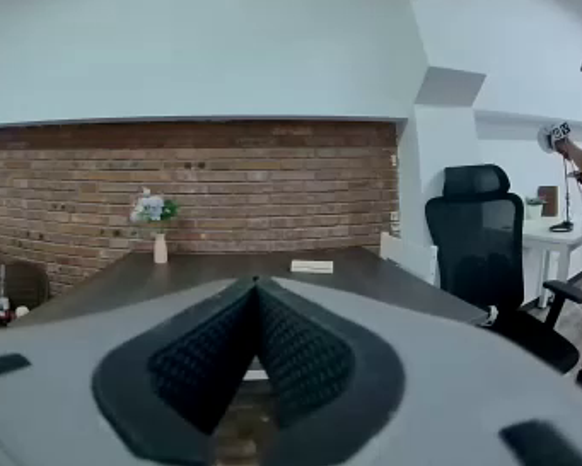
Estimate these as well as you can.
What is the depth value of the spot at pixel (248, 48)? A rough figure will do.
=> approximately 39 in
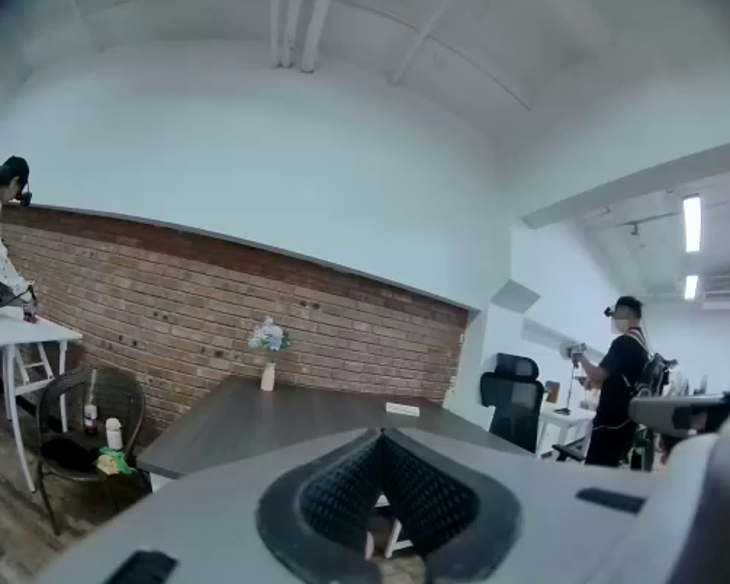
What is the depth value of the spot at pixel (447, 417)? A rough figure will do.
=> approximately 38 in
